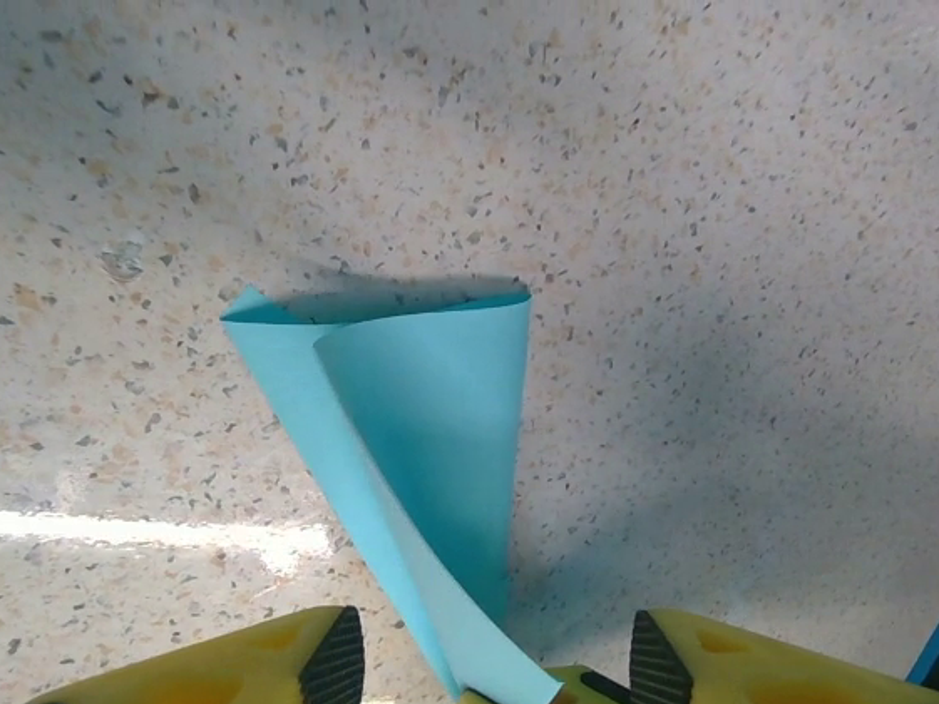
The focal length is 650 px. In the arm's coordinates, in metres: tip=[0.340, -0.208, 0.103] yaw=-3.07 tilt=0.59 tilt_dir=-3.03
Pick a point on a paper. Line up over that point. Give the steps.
Paper: at (399, 408)
Going straight down, the gripper lands at: (295, 406)
Gap right in the picture ≈ 0.028 m
Gap up in the picture ≈ -0.009 m
Picture right, in the arm's axes = (cos(yaw), sin(yaw)) = (cos(-3.07), sin(-3.07)) = (-0.997, -0.072)
Picture up, in the arm's axes = (-sin(yaw), cos(yaw)) = (0.072, -0.997)
Move = gap right * picture right + gap up * picture up = 0.028 * (-0.997, -0.072) + (-0.009) * (0.072, -0.997) = (-0.029, 0.007) m
Target = tip + move = (0.340, -0.208) + (-0.029, 0.007) = (0.311, -0.201) m
Distance to move = sqrt((-0.029)^2 + 0.007^2) = 0.030 m
Already lined up (within 0.02 m)? 0.030 >= 0.02, so no
